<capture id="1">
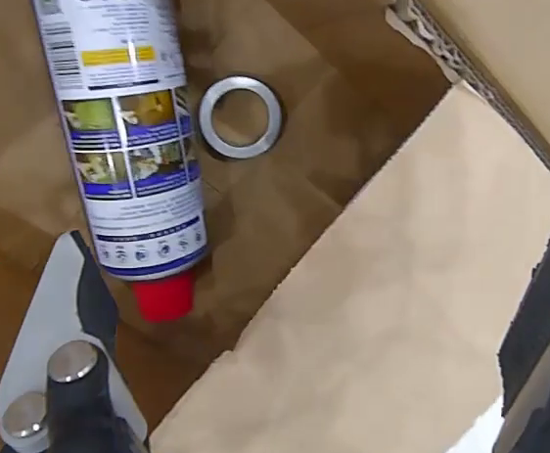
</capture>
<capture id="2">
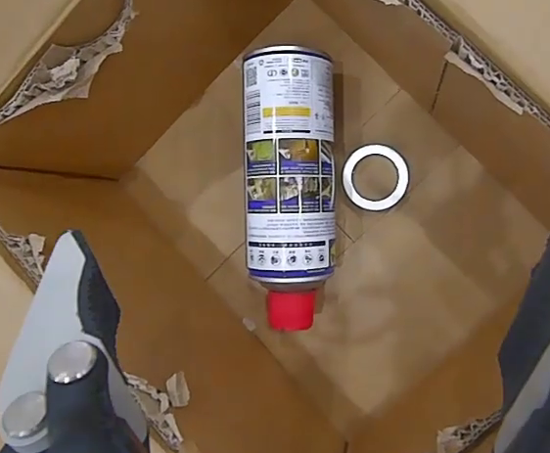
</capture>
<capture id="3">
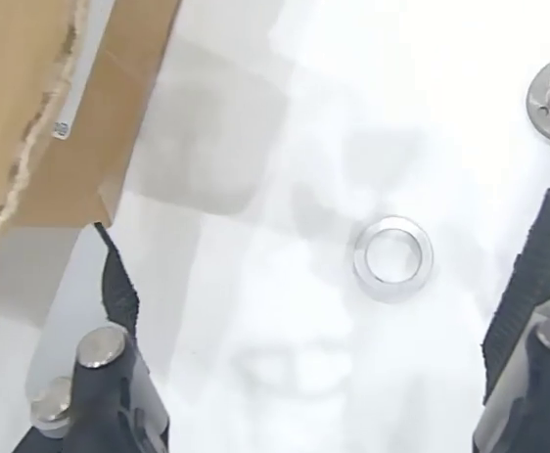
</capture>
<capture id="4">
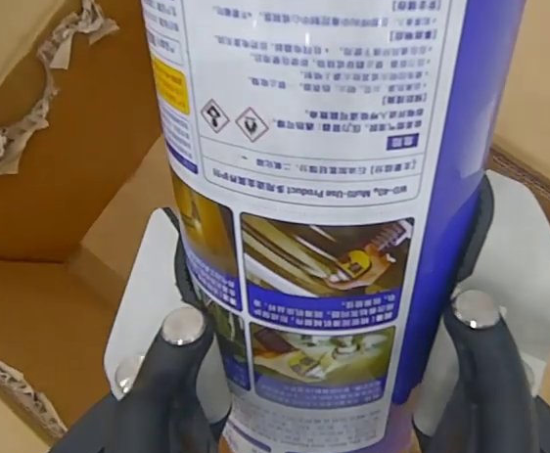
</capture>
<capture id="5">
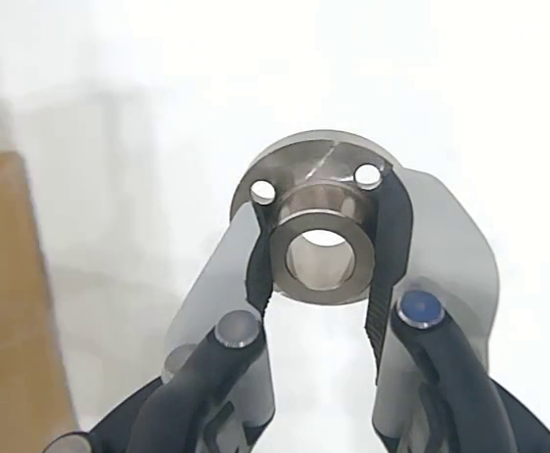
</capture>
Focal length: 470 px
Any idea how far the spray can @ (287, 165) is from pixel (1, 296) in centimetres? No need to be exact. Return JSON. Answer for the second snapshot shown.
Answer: {"result_cm": 17}
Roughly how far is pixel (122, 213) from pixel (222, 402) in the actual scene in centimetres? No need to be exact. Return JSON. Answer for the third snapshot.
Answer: {"result_cm": 15}
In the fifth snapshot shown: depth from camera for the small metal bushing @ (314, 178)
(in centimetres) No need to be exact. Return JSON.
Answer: {"result_cm": 12}
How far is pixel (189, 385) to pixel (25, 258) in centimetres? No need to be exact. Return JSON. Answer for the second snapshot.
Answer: {"result_cm": 11}
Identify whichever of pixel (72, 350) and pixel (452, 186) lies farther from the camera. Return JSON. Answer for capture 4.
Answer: {"result": "pixel (72, 350)"}
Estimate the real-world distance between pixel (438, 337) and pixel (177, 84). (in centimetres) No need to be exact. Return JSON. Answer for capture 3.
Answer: {"result_cm": 25}
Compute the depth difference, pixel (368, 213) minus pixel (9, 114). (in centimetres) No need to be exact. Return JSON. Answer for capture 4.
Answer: {"result_cm": -21}
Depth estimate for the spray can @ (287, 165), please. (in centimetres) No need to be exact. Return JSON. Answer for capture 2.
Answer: {"result_cm": 32}
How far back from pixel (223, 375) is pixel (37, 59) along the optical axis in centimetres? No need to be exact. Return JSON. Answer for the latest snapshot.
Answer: {"result_cm": 24}
